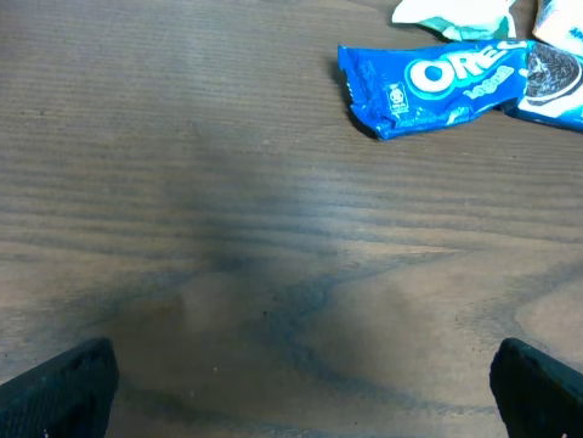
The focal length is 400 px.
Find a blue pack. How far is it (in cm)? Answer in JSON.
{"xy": [426, 89], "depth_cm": 21.6}
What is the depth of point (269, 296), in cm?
17.8
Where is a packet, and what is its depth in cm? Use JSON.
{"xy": [470, 20], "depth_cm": 25.3}
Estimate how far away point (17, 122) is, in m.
0.193
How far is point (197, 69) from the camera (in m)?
0.225
